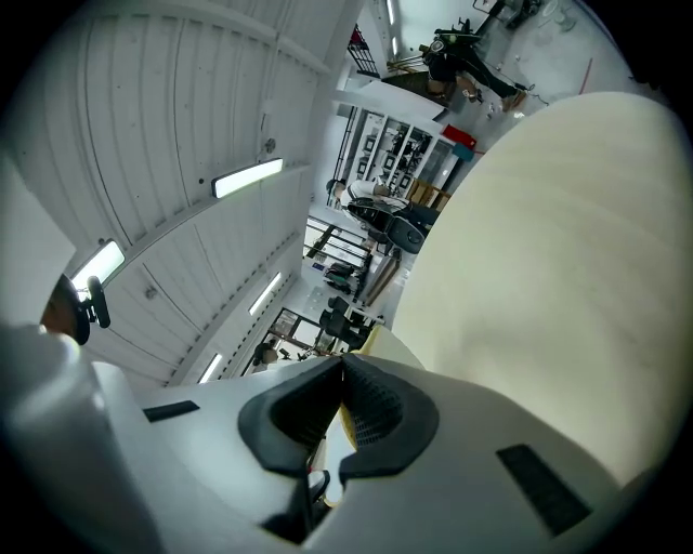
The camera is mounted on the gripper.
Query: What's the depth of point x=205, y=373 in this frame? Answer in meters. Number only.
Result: 1.959
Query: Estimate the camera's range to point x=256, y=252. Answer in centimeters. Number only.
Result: 307.3
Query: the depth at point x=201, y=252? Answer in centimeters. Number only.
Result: 173.9
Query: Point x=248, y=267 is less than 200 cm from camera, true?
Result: no
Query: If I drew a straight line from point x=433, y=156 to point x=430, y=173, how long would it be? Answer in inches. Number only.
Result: 13.4
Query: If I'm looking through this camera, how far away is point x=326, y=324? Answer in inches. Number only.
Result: 95.9
